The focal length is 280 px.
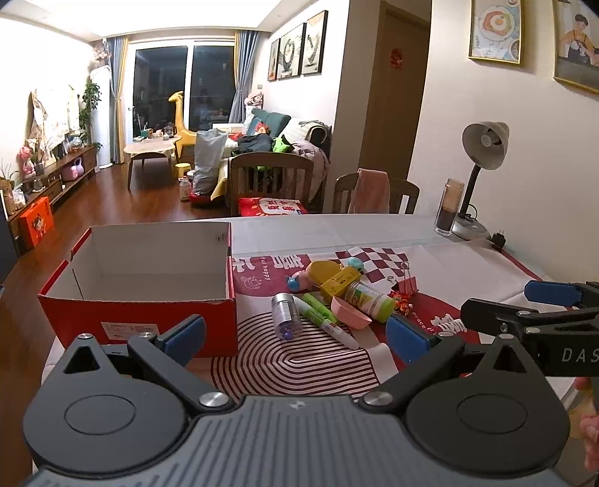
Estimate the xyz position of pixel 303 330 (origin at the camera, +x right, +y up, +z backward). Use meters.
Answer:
(0.011, -0.123, -0.415)

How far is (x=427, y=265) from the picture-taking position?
2.064 ft

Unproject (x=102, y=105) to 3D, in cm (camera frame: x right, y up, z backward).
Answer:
(-307.0, 228.8, -322.2)

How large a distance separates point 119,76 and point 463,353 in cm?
515.7

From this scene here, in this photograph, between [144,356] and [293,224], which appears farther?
[293,224]

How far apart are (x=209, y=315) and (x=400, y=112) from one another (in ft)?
8.518

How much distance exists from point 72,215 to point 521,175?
136.21 inches

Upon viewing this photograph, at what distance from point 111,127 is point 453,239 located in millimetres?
4911

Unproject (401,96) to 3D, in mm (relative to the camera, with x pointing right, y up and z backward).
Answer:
(973, 1408, -2174)

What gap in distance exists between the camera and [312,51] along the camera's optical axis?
231.4cm

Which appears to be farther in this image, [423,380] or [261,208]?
[261,208]

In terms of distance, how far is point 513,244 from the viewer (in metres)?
0.801

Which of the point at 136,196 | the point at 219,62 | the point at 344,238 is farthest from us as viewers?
the point at 219,62

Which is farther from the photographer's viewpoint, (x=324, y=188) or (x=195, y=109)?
(x=195, y=109)

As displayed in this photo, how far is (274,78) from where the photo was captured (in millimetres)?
3563

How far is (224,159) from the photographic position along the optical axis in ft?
8.316

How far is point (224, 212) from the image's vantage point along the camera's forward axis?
8.225ft

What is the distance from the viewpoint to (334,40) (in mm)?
1913

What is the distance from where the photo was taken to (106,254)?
0.445m

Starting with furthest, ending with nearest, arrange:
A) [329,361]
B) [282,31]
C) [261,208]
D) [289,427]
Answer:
[282,31]
[261,208]
[329,361]
[289,427]

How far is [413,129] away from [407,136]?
107mm

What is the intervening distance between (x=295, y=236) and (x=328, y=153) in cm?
178.2

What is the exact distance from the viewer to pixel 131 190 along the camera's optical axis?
9.435 ft
